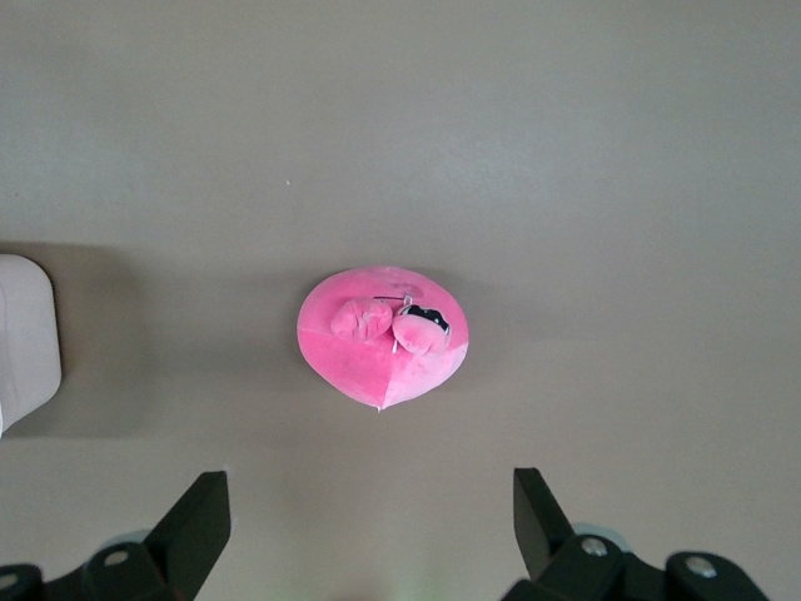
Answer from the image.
Question: Please work out how wide the toy near <382, 331> is.
Answer: 17.9 cm

Question: camera to the toy near <382, 331> distance pls
Answer: 46.1 cm

